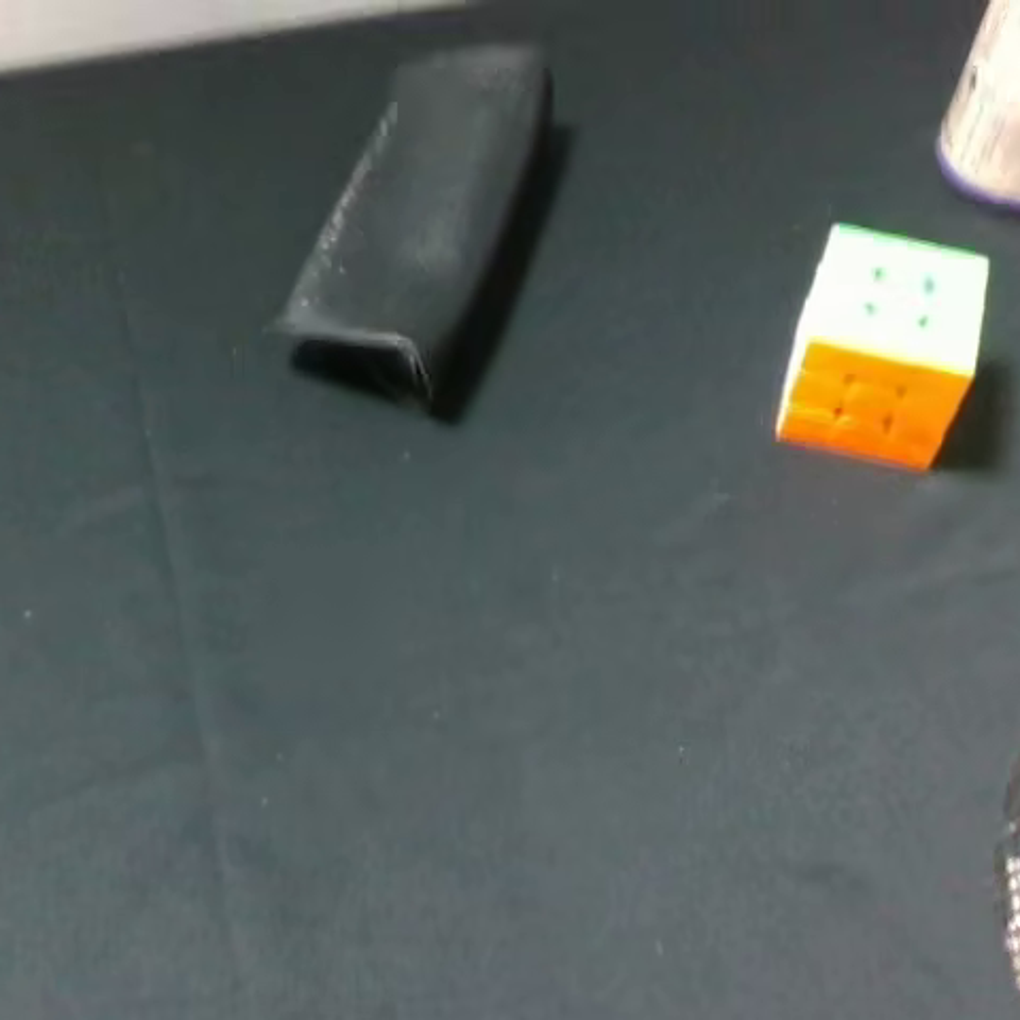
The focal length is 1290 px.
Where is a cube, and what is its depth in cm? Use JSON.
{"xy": [891, 324], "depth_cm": 45.6}
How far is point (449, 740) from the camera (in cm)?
42.2
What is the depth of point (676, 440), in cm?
49.1
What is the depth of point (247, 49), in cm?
63.2
